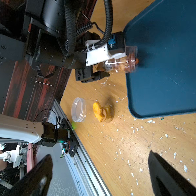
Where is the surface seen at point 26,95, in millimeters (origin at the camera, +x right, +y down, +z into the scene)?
(-429, -17, 667)

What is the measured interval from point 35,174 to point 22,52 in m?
0.18

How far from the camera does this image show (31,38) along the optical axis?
0.18 metres

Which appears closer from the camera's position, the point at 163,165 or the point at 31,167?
the point at 163,165

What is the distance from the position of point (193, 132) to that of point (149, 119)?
0.09 m

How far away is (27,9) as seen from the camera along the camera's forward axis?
157mm

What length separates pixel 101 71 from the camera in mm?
281

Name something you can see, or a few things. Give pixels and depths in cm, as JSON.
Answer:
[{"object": "cookies", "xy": [124, 68], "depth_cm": 26.3}]

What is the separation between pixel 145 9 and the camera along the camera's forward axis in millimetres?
329

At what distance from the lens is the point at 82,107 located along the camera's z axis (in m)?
0.29

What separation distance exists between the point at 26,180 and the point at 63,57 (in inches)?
7.44

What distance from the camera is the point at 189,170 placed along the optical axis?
0.678 feet

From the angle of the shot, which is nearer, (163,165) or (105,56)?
(163,165)

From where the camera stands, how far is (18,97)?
650mm

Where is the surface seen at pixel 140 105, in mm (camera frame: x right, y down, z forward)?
(116, 19, 298)

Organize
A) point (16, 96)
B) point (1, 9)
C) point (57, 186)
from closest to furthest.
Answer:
1. point (1, 9)
2. point (57, 186)
3. point (16, 96)

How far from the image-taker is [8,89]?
0.60 meters

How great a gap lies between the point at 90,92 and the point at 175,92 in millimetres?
317
